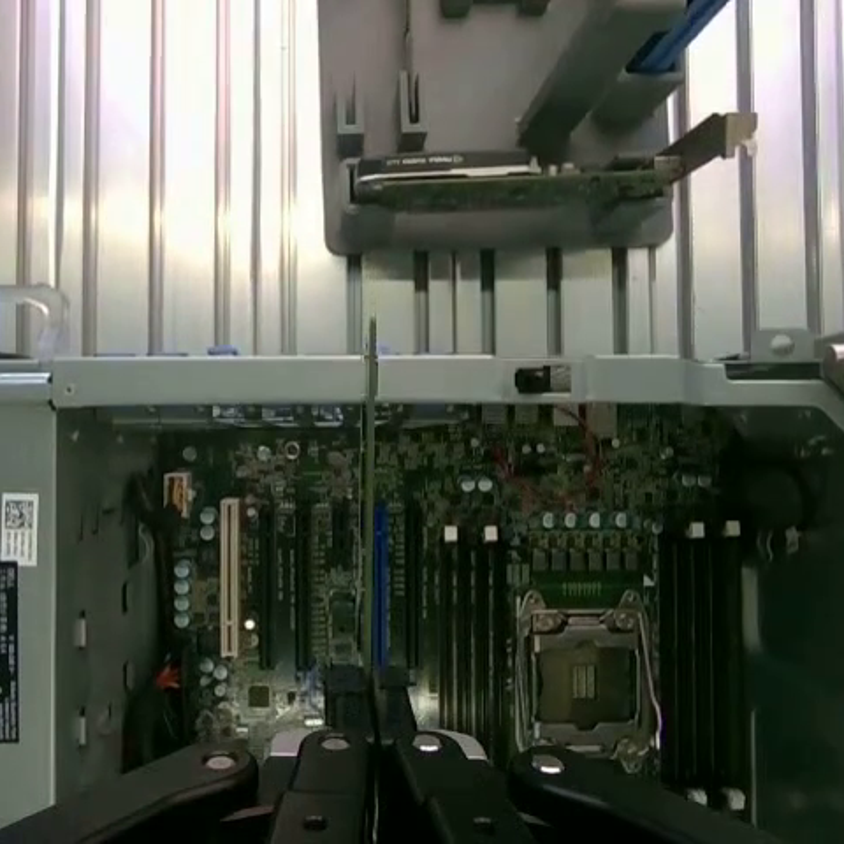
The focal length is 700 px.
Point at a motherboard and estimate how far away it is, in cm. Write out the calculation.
Position in the image: (510, 588)
Edge pixels: (173, 588), (665, 588)
Apparent span = 665 − 173 = 492 px
Actual span ≈ 27.8 cm
Distance from the camera = focal length × actual span ÷ apparent span = 700 × 27.8 ÷ 492 = 39.6 cm
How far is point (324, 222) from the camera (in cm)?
41.3
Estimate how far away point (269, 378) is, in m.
0.24
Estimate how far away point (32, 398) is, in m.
0.24
